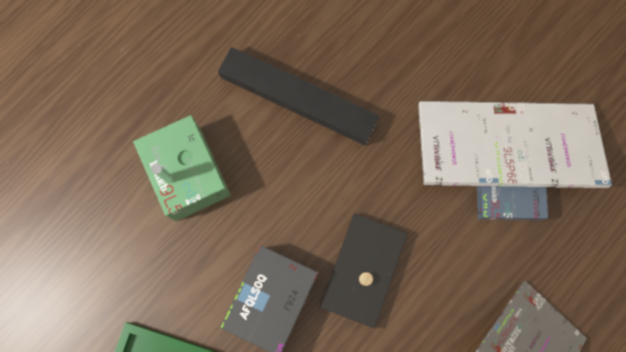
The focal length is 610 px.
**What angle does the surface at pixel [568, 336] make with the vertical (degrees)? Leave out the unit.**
63

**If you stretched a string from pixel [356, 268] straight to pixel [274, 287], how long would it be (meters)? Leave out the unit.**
0.081

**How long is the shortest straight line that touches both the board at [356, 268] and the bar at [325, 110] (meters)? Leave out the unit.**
0.071

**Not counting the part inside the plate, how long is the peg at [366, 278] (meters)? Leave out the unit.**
0.008

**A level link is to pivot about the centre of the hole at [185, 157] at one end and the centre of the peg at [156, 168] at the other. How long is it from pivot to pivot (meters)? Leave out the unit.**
0.024

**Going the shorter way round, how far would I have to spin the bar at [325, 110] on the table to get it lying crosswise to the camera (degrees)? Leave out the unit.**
26

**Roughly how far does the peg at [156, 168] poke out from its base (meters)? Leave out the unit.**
0.046

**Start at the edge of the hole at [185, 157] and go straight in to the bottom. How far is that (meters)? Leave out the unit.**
0.004

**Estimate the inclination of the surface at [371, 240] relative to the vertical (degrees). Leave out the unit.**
90

